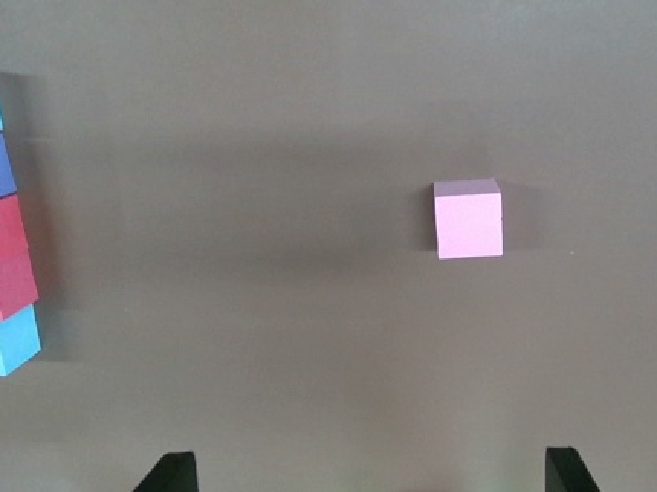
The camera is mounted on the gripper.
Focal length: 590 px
If the gripper were to line up with the loose pink block, would it shift left or right? right
Self-check: in my camera frame, up or down to aim at the loose pink block? up
